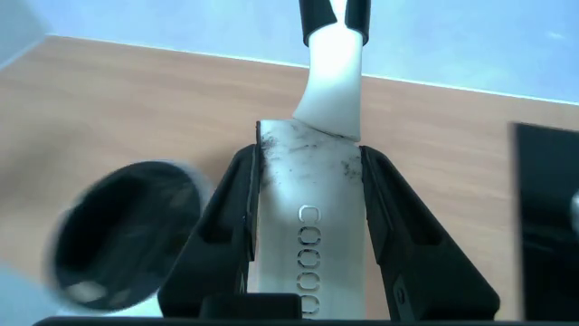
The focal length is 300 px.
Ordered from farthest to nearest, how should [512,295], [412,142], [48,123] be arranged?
[48,123]
[412,142]
[512,295]

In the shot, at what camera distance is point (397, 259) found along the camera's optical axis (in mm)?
84

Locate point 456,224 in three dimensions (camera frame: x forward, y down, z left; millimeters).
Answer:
(441, 93, -253)

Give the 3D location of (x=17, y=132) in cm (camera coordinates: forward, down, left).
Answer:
(71.6, -7.1, 65.6)

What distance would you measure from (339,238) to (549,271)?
435 mm

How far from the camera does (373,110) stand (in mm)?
604

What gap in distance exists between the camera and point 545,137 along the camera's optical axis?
1.698ft

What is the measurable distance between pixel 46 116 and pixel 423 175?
883 millimetres

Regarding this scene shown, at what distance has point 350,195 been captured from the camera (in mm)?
121

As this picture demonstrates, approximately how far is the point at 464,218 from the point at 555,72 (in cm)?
34.4

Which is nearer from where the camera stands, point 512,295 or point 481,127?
point 512,295

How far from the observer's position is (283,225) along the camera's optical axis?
11.9 cm

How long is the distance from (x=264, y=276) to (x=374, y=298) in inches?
12.17

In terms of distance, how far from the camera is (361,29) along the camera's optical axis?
0.135 metres

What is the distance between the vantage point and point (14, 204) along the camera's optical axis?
0.570 meters

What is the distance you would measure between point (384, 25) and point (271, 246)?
57.4 centimetres

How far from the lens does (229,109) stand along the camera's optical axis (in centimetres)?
66.6

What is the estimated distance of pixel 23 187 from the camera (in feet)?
1.944

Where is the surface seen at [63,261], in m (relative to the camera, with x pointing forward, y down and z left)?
(0.254, 0.086, 0.193)

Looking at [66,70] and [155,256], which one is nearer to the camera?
[155,256]

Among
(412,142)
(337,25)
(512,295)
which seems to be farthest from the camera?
(412,142)

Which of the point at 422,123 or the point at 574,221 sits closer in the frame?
the point at 574,221

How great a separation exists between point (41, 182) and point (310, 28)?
69.6 cm
